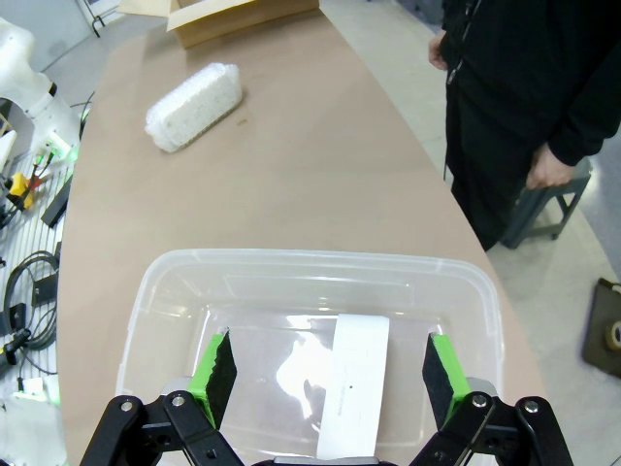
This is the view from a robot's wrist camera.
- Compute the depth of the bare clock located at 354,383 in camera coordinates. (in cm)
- Approximately 28 cm.
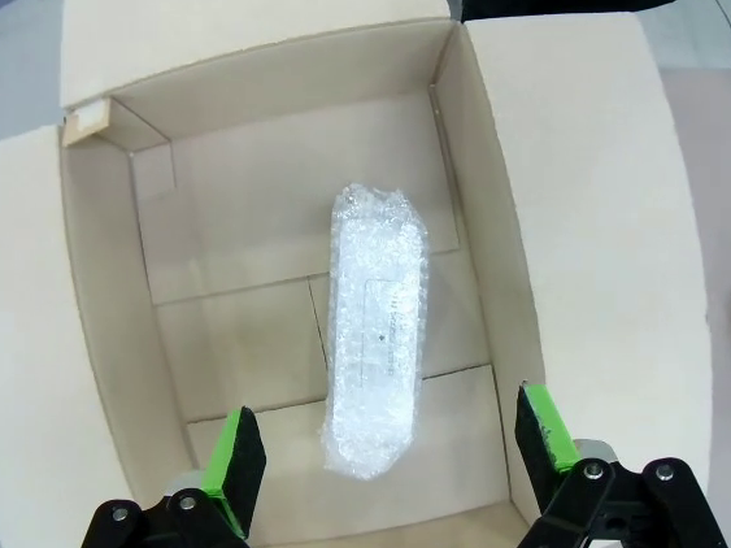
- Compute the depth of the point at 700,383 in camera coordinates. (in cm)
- Approximately 24 cm.
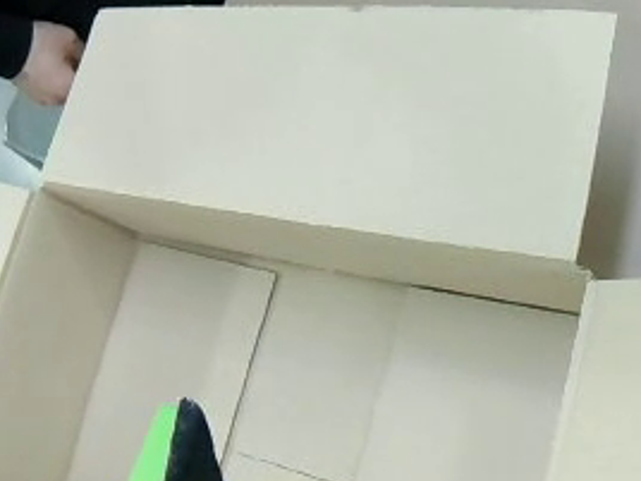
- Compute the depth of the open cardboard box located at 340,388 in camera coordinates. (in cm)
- Approximately 51 cm.
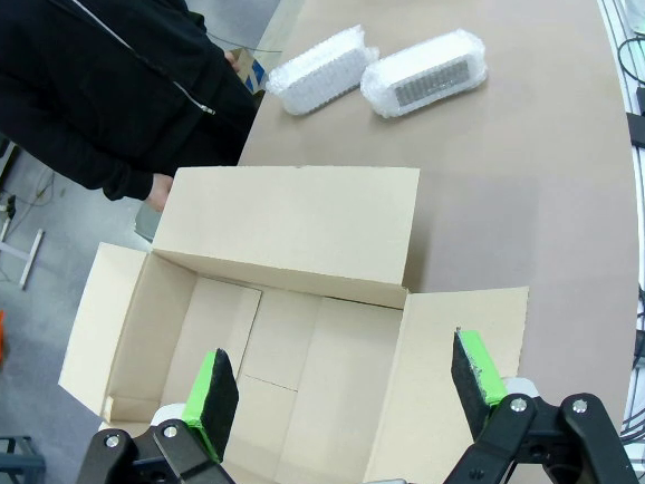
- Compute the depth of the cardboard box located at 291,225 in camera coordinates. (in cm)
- Approximately 43 cm.
